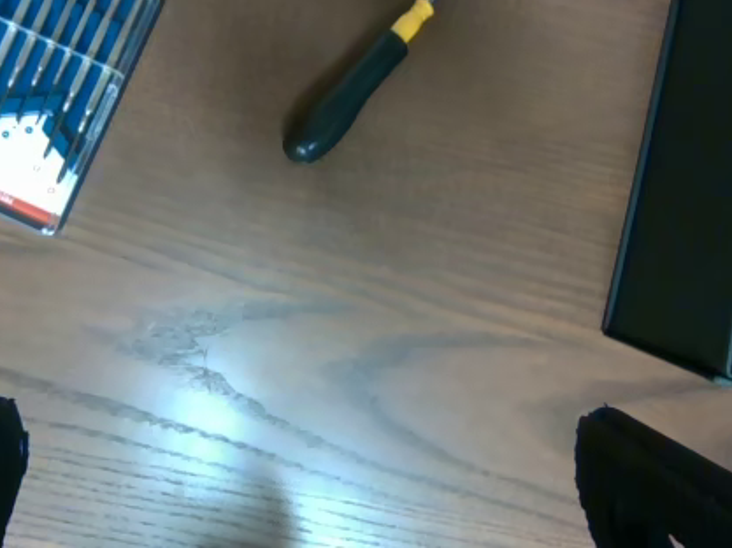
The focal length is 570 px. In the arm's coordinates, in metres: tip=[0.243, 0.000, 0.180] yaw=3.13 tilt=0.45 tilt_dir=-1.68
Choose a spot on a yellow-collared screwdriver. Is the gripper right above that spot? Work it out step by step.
Yellow-collared screwdriver: at (318, 134)
Where the gripper would land: (284, 297)
Offset right in the picture ≈ 0.016 m
Offset up in the picture ≈ 0.079 m
Picture right, in the arm's axes = (cos(yaw), sin(yaw)) = (cos(3.13), sin(3.13)) = (-1.000, 0.012)
Picture up, in the arm's axes = (-sin(yaw), cos(yaw)) = (-0.012, -1.000)
Move = offset right × picture right + offset up × picture up = 0.016 × (-1.000, 0.012) + 0.079 × (-0.012, -1.000) = (-0.017, -0.079) m
New position = tip + move = (0.243, 0.000) + (-0.017, -0.079) = (0.226, -0.079) m
Distance to move = √((-0.017)² + (-0.079)²) = 0.081 m
Lined up (within 0.02 m)? 0.081 ≥ 0.02, so no
